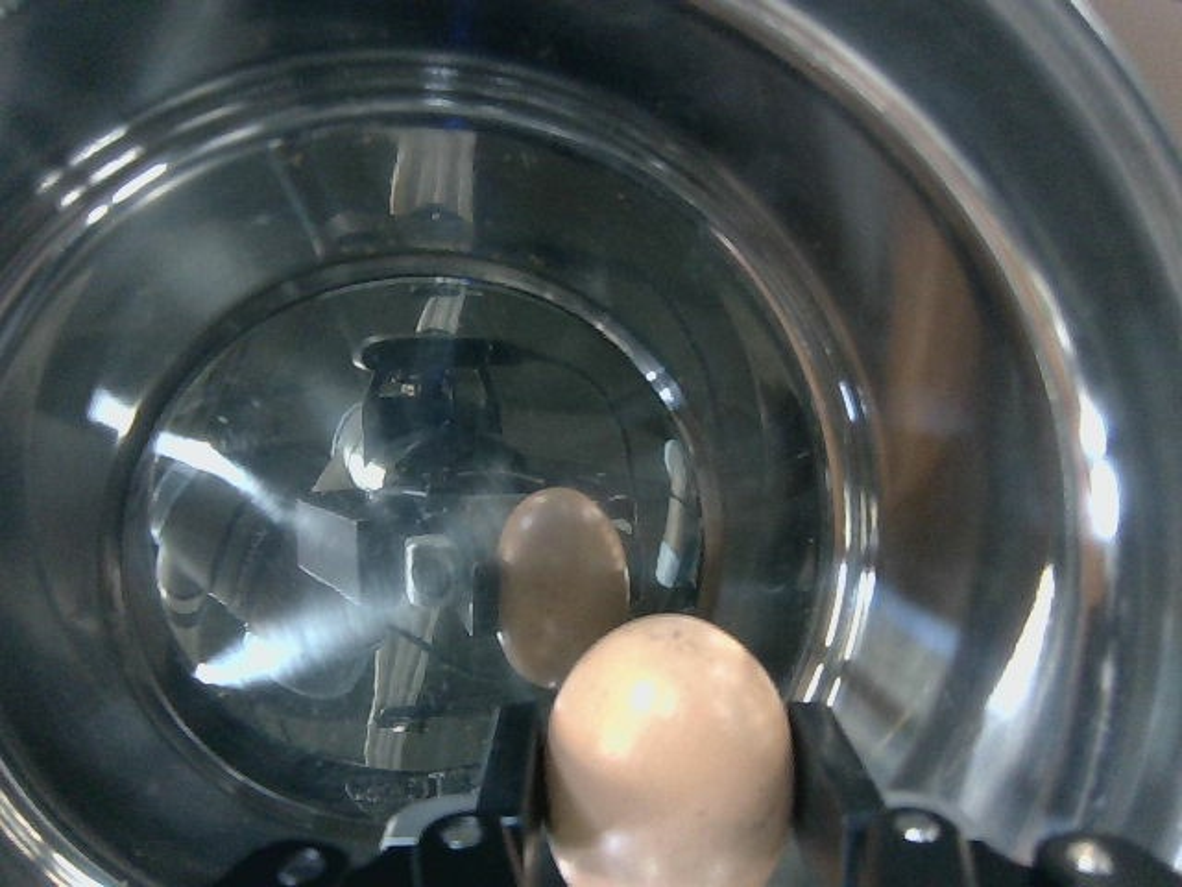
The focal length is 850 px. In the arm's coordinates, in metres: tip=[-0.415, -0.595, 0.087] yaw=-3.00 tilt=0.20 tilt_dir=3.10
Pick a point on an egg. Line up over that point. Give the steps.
Egg: pixel (669, 740)
Going straight down, the gripper lands at: (662, 753)
Gap right in the picture: about -0.007 m
Gap up in the picture: about 0.017 m
Picture right, in the arm's axes = (cos(yaw), sin(yaw)) = (cos(-3.00), sin(-3.00)) = (-0.990, -0.141)
Picture up, in the arm's axes = (-sin(yaw), cos(yaw)) = (0.141, -0.990)
Move = gap right * picture right + gap up * picture up = -0.007 * (-0.990, -0.141) + 0.017 * (0.141, -0.990) = (0.009, -0.016) m
New position = tip + move = (-0.415, -0.595) + (0.009, -0.016) = (-0.406, -0.611) m
Distance to move = sqrt(0.009^2 + (-0.016)^2) = 0.018 m
Lined up to begin with (within 0.02 m)? 0.018 < 0.02, so yes
